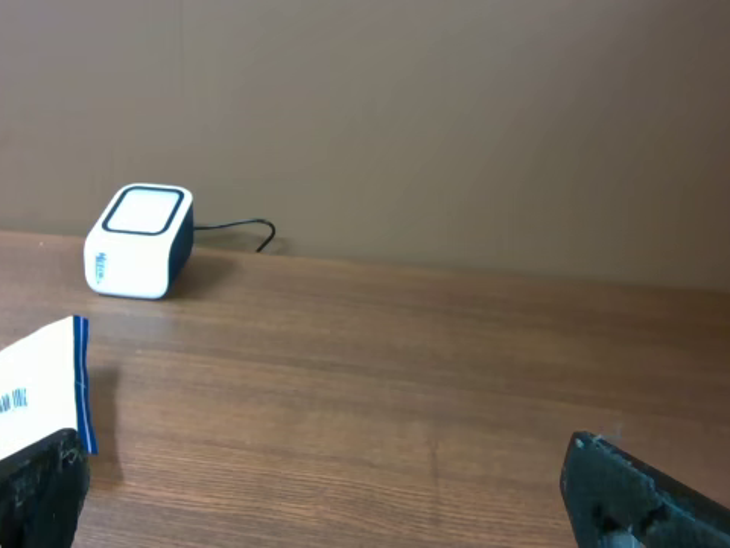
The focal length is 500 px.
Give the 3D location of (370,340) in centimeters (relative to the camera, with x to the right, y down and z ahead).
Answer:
(0.4, 6.2, 46.8)

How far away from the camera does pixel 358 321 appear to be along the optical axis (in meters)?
0.498

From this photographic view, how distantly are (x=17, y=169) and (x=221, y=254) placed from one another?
0.952 ft

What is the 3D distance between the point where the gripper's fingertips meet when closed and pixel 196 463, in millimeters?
259

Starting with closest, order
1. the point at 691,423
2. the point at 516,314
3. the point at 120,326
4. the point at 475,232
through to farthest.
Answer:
the point at 691,423 → the point at 120,326 → the point at 516,314 → the point at 475,232

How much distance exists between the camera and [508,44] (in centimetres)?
53.2

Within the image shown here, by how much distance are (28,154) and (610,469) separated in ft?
2.336

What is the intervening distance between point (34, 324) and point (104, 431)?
174 millimetres

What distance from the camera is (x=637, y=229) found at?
61.8 cm

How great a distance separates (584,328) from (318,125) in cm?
36.5

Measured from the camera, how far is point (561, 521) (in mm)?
310

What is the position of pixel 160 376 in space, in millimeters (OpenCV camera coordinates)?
(-166, 83, 387)

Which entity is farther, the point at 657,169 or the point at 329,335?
the point at 657,169

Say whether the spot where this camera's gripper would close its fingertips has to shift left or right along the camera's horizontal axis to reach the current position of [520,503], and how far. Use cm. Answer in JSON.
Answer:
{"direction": "right", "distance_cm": 10.6}

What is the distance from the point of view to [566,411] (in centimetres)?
40.6

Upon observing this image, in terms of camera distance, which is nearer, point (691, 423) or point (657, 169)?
point (691, 423)

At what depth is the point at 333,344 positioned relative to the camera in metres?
0.457

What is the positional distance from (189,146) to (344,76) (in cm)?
20.4

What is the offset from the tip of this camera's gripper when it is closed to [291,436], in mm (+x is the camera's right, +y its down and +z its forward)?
(-45, 80, 253)

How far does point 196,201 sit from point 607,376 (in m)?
0.493

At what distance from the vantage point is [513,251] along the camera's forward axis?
2.080 feet

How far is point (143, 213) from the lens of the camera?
1.668ft

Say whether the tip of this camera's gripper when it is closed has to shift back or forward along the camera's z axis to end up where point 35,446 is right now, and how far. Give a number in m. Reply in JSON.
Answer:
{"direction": "back", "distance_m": 0.017}

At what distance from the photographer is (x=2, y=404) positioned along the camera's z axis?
281mm

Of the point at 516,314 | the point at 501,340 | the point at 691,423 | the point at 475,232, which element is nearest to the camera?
the point at 691,423

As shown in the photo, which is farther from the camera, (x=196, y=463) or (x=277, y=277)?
(x=277, y=277)

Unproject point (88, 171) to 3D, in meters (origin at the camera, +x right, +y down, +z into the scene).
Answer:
(-0.351, -0.130, 0.597)
